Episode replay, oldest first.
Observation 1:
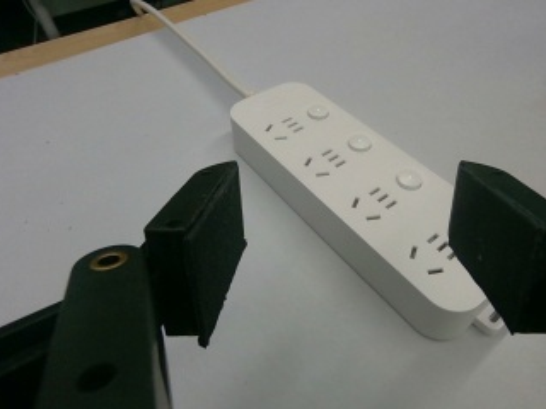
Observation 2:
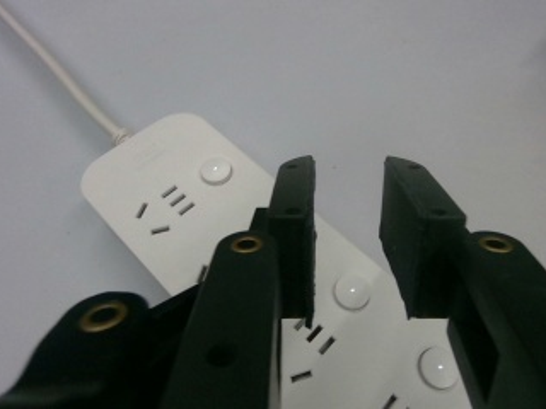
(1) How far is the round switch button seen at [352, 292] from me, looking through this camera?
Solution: 14.9 cm
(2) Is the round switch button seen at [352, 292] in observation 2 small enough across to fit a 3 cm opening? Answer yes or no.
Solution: yes
